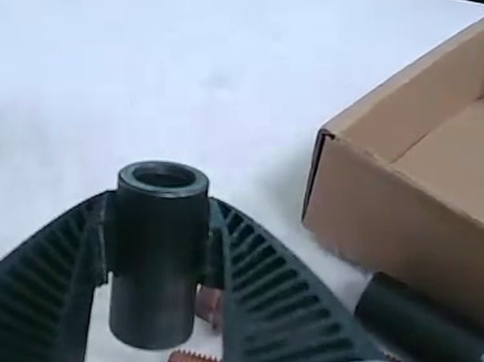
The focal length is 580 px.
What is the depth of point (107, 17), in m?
0.40
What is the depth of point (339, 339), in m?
0.09
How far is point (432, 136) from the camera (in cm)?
27.4
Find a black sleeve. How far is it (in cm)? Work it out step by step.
Pixel: (160, 249)
Opposite edges: (147, 349), (163, 161)
Apparent size = √((163 − 147)² + (349 − 161)²) = 189 px
Physical size ≈ 4.2 cm
Depth = focal length × physical size / apparent size = 580 × 4.2 / 189 = 12.9 cm
